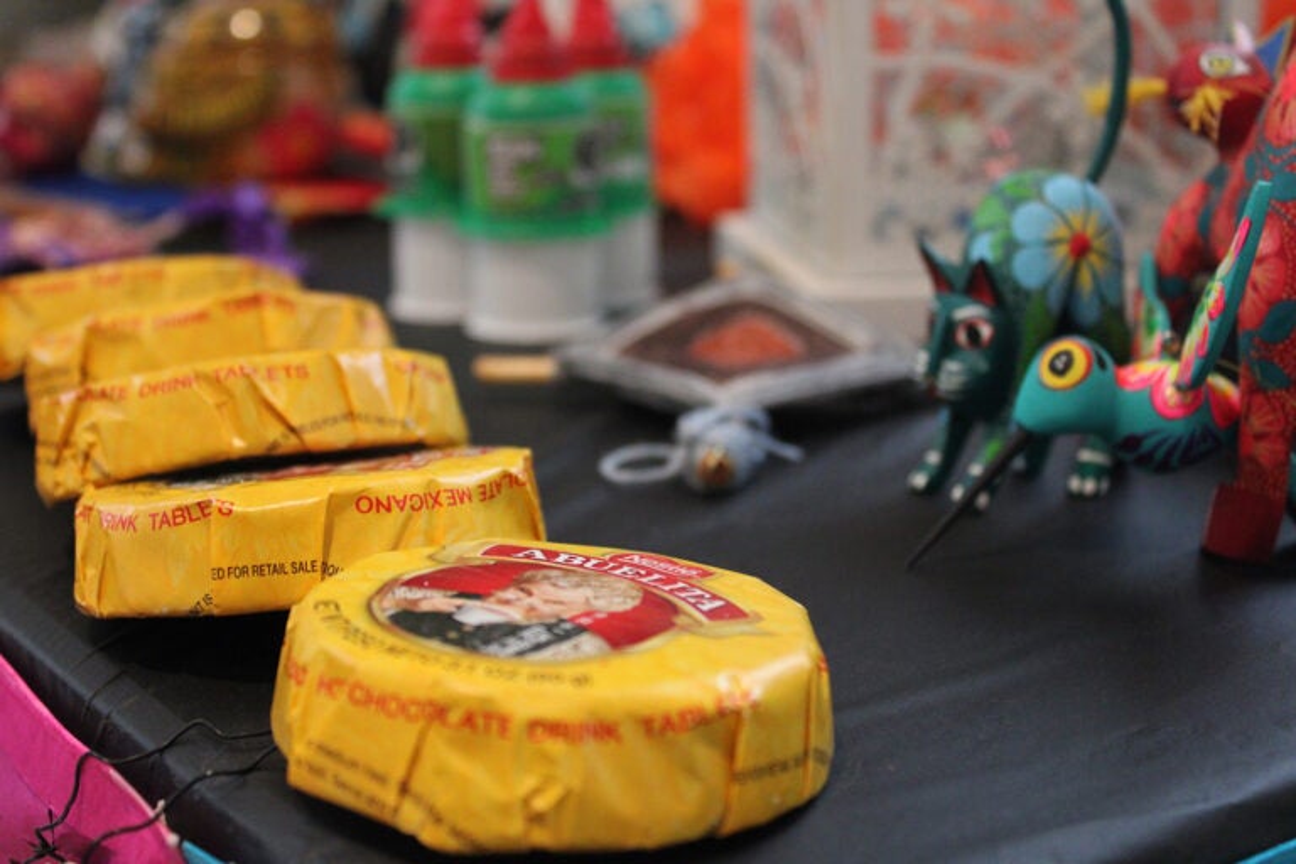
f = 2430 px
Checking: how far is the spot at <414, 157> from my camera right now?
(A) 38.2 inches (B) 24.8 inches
B

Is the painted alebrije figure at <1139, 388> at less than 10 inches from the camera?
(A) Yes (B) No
B

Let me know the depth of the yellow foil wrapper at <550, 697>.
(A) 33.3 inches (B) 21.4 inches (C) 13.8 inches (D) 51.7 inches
C

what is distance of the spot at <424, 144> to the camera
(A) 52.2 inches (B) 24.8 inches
B

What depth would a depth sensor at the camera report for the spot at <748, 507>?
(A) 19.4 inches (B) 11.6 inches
A

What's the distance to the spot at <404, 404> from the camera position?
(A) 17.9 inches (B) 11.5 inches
A

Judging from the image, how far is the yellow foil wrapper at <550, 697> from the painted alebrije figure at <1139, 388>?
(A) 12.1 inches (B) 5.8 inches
B

